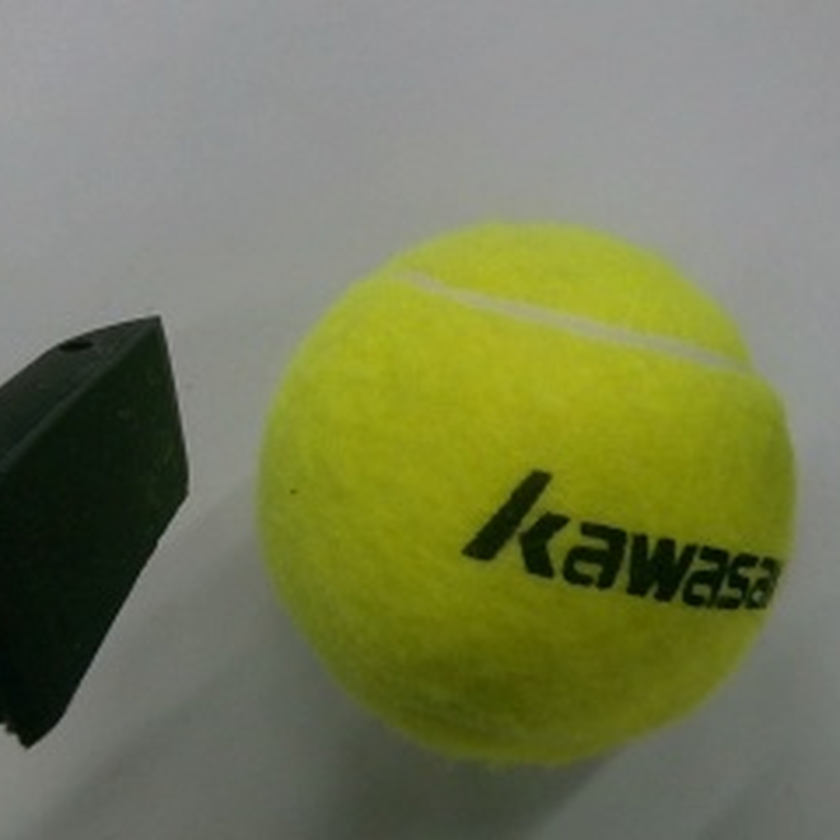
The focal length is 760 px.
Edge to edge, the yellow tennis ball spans 5.7 centimeters.
